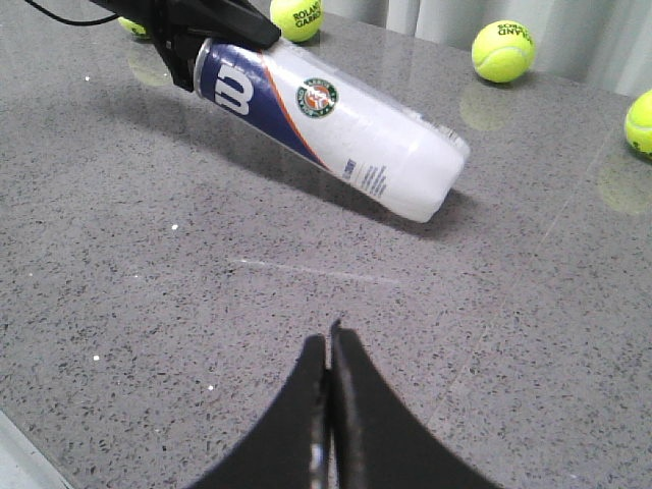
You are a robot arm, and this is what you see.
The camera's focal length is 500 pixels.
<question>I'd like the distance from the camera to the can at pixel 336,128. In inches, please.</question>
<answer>About 13.7 inches from the camera.</answer>
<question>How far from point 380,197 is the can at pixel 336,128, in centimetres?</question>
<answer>Roughly 5.8 centimetres in a straight line.</answer>
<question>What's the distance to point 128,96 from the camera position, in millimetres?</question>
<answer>Roughly 540 millimetres.</answer>
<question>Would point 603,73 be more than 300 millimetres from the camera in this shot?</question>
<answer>Yes</answer>
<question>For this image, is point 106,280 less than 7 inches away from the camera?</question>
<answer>No</answer>
